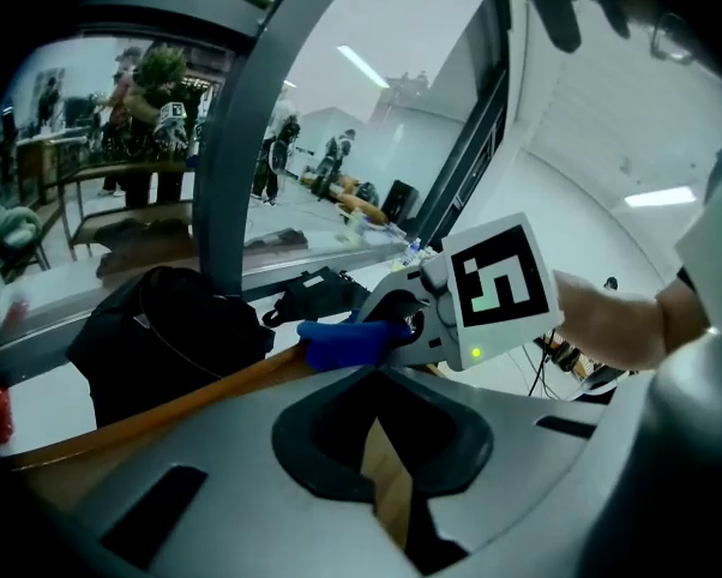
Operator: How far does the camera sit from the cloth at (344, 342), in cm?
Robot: 16 centimeters
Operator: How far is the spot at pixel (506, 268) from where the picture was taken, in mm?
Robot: 83 millimeters
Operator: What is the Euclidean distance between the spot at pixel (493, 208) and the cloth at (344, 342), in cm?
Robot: 294 centimeters
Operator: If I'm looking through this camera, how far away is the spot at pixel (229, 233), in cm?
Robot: 32 centimeters
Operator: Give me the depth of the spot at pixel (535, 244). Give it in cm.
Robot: 7 centimeters
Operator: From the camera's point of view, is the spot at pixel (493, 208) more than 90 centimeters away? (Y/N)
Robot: Y
